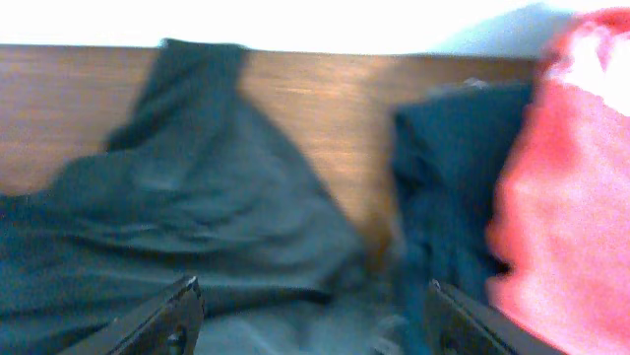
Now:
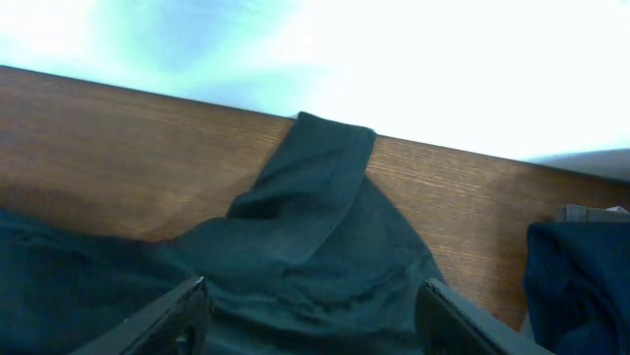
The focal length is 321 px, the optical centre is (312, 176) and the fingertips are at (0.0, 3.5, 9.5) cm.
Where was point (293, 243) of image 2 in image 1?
[169, 170]
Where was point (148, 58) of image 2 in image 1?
out of view
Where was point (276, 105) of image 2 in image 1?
[136, 34]
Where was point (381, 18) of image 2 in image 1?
out of view
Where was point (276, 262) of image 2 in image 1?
[154, 192]
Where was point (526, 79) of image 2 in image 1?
out of view
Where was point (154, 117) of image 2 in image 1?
[17, 69]
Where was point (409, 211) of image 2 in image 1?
[287, 121]
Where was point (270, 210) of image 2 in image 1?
[144, 143]
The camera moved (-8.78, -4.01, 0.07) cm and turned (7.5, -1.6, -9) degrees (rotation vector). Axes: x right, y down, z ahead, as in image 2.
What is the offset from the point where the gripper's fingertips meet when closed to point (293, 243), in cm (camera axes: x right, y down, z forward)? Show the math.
Match in image 1: (169, 170)
Lens distortion: small
Without the rotation = (169, 170) rotated by (-7.5, 1.6, 9) degrees = (179, 190)
Disparity in x = 179 - 293 = -114 px
Pixels from centre = 179 - 312 = -133 px
Depth = (focal length · move right - pixels from centre · move ahead) / disparity = (321 · (-8.78) - (-133) · 0.07) / (-114) = (-2818.38 - (-9.31)) / (-114) = -2809.07 / (-114) = 24.6 cm
Right of the camera = (x - centre x) · depth / focal length = (293 - 312) · 24.6 / 321 = -1.5 cm
Down from the camera = (y - centre y) · depth / focal length = (243 - 176) · 24.6 / 321 = 5.1 cm
From the fingertips = (right, down, depth) - fingertips = (-1.5, 5.1, 24.6) - (0.0, 3.5, 9.5) = (-1.5, 1.6, 15.1) cm
Between the fingers? no
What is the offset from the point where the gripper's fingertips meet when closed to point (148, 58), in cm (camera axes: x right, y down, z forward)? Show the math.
Match in image 1: out of view, so can't triangulate
Depth ≈ 25.7 cm
Right of the camera ≈ -13.3 cm
Down from the camera ≈ -9.5 cm
From the fingertips = (right, down, depth) - fingertips = (-13.3, -9.5, 25.7) - (0.0, 3.5, 9.5) = (-13.3, -13.0, 16.2) cm
Between the fingers? no
